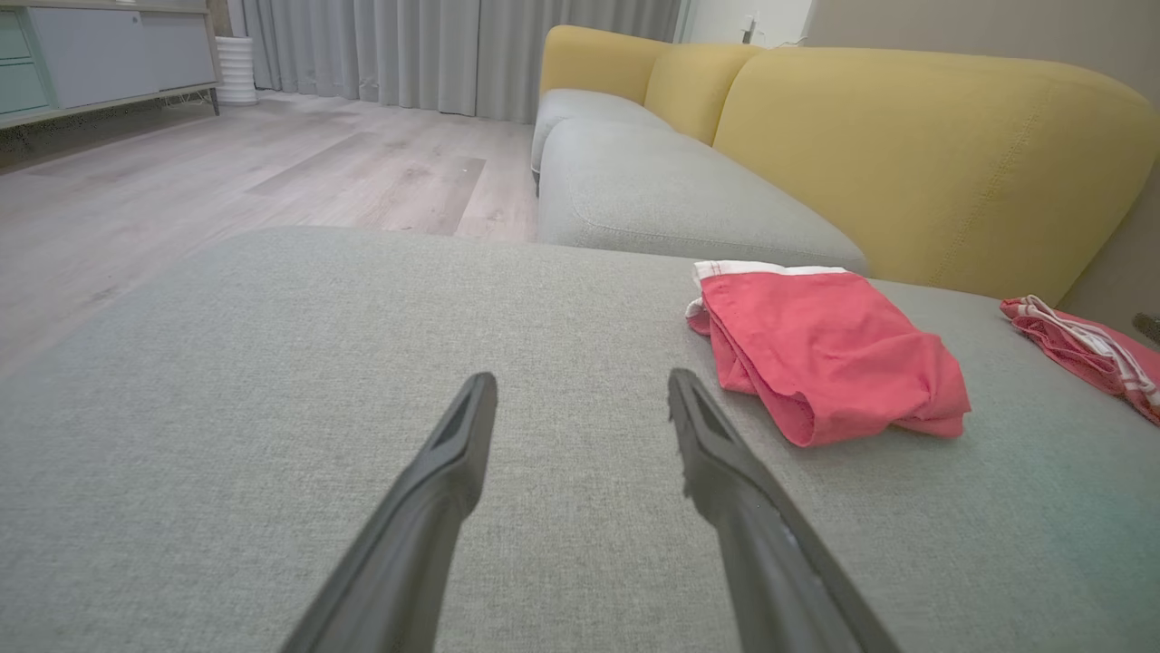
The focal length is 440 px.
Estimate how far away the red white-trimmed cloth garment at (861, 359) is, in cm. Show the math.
Physical span ≈ 16.0 cm
Endpoints: (712, 349), (958, 366)
Span in pixels = √((958 − 712)² + (366 − 349)²) = 247 px
Depth = focal length × physical span ÷ span in pixels = 440 × 16.0 ÷ 247 = 28.5 cm
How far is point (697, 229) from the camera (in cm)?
71.4
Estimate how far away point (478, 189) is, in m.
1.87
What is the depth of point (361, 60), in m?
3.27
